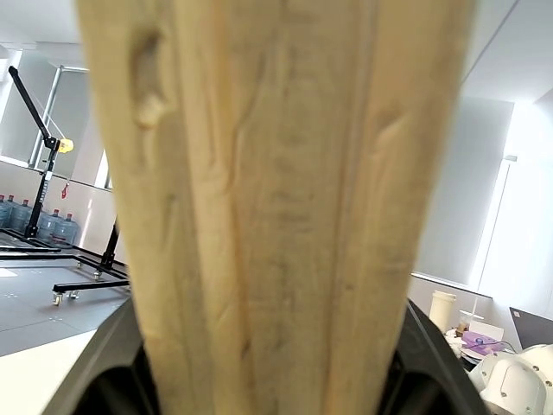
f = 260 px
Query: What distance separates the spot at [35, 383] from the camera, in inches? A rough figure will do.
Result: 12 in.
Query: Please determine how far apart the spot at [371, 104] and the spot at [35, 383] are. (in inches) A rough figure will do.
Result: 18 in.
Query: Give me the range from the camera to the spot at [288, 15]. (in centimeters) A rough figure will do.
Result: 4 cm.
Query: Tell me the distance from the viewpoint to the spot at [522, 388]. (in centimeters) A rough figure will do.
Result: 24 cm.
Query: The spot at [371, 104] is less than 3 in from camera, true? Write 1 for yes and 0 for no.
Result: 1
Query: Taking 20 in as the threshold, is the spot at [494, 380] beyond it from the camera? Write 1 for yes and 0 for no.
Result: 0
